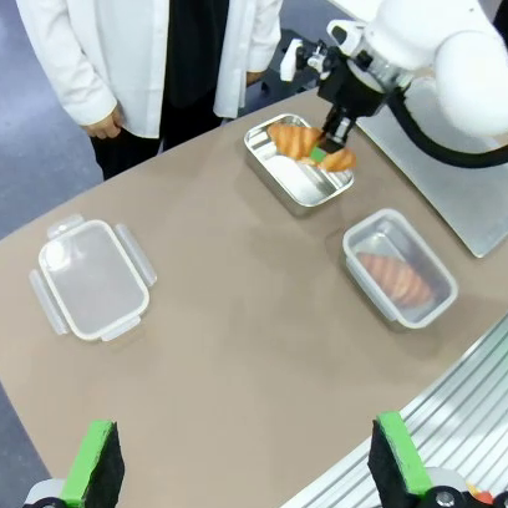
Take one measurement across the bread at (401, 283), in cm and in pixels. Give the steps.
Actual size ≈ 12.0 cm
Edge pixels: (372, 254), (422, 304)
Size in the image = √((422 − 372)² + (304 − 254)²) = 71 px
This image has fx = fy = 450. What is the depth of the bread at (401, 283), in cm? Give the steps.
Distance from the camera = focal length × actual size ÷ size in the image = 450 × 12.0 ÷ 71 = 76.1 cm
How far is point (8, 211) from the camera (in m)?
1.68
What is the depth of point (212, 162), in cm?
78.3
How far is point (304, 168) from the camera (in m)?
0.80
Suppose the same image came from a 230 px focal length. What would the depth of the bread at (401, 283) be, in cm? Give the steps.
Distance from the camera = focal length × actual size ÷ size in the image = 230 × 12.0 ÷ 71 = 38.9 cm
